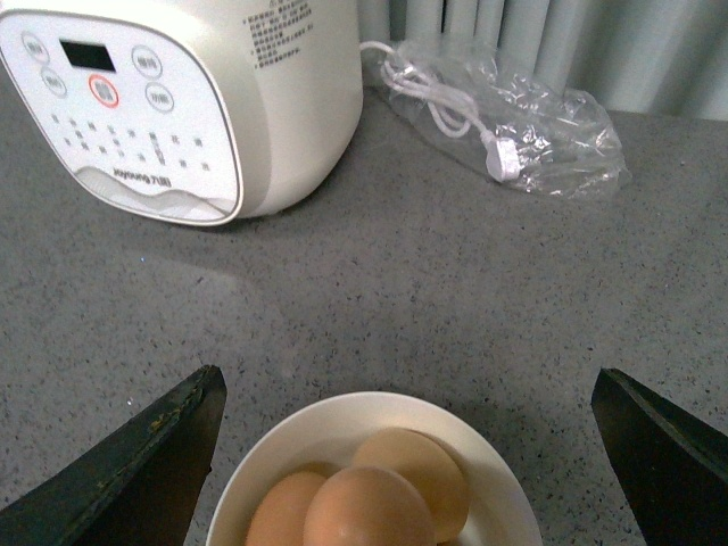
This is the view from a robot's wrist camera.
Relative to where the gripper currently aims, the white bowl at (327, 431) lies 1.0 inches left and 3.4 inches down.
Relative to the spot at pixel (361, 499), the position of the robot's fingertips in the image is higher.
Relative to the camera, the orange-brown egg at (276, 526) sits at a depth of 6.5 inches.
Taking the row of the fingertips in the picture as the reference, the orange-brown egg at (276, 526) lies below it.
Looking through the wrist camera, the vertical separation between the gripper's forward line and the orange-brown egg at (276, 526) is 3.6 inches down.
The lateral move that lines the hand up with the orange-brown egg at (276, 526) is 1.6 inches left.
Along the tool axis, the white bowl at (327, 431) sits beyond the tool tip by 2.4 inches.
